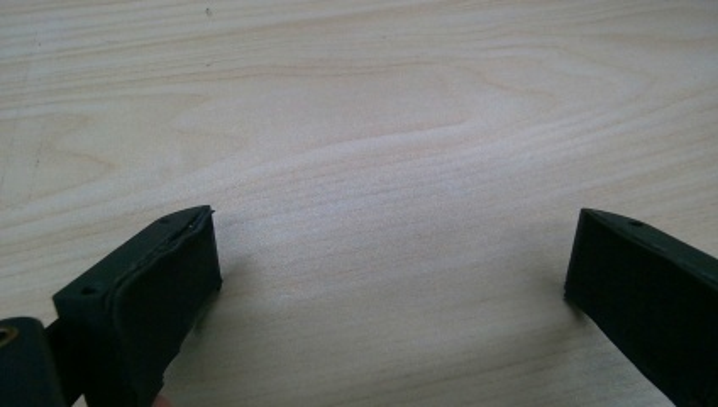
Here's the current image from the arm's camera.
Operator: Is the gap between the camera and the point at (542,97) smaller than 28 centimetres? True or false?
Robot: True
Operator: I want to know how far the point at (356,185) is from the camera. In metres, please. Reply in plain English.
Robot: The estimated depth of the point at (356,185) from the camera is 0.11 metres.
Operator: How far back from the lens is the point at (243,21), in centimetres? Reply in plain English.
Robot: Seen from the camera, the point at (243,21) lies at a depth of 14 centimetres.
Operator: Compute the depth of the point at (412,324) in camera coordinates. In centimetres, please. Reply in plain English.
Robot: The point at (412,324) has a depth from the camera of 9 centimetres.
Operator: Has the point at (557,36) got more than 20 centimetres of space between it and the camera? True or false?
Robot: False
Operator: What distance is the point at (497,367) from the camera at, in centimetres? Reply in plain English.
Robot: The distance between the lens and the point at (497,367) is 9 centimetres.
